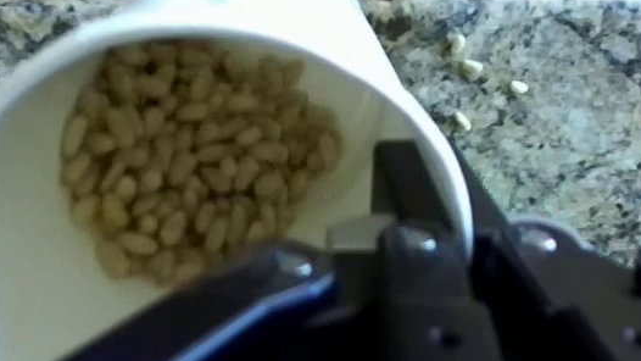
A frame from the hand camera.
- 3D distance between point (305, 81) and point (113, 246): 5.6 cm
- 3D distance between point (583, 7) and point (221, 272): 35.4 cm
- 3D distance between point (221, 94) and point (0, 57): 22.8 cm
- point (221, 94) vs point (0, 57) farther: point (0, 57)
